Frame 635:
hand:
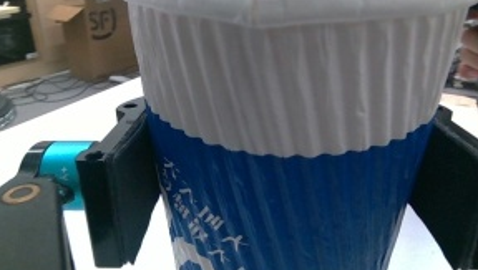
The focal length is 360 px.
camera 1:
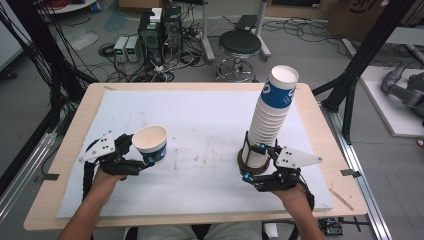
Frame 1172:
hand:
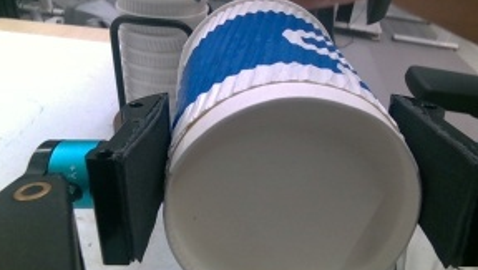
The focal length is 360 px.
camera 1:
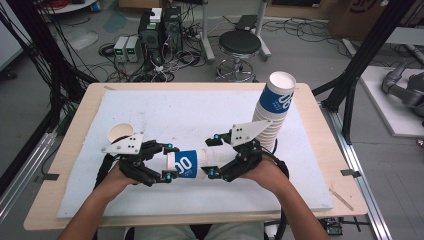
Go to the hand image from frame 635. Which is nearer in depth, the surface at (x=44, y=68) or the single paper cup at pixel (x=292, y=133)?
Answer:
single paper cup at pixel (x=292, y=133)
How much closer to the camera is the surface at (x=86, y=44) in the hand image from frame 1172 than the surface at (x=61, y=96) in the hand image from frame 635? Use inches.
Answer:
68.4
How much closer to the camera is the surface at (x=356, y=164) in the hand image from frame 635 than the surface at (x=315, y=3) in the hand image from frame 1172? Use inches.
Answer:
6.9
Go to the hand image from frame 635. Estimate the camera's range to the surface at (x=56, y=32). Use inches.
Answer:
104.3
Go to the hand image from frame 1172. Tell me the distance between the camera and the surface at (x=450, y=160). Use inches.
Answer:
2.7
